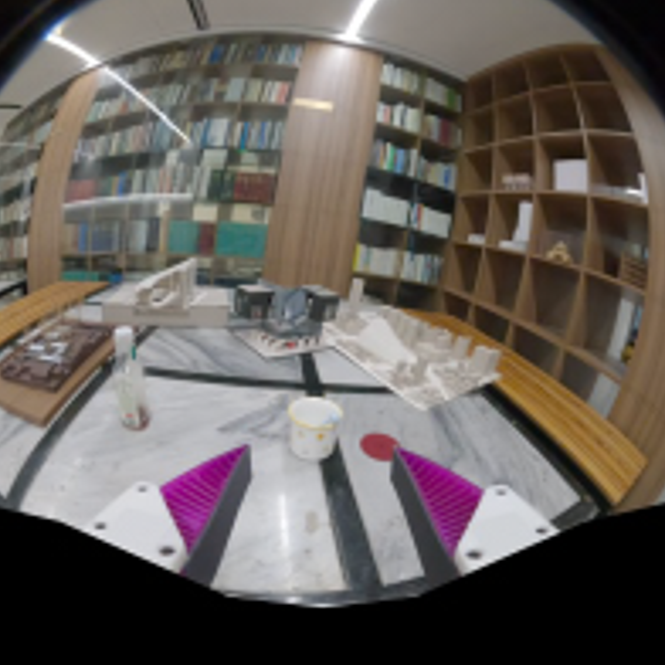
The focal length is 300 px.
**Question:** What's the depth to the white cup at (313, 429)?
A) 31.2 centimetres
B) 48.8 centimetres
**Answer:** B

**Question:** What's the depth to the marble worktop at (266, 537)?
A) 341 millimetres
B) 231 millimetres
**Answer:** A

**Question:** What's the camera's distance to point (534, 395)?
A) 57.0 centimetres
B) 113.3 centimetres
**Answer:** B

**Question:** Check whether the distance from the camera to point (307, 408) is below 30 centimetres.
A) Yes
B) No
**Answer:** B

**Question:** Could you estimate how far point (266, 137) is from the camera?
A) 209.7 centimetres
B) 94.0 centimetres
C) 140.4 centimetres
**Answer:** A

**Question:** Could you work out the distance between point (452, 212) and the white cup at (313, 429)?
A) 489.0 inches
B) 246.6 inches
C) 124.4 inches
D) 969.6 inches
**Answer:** C

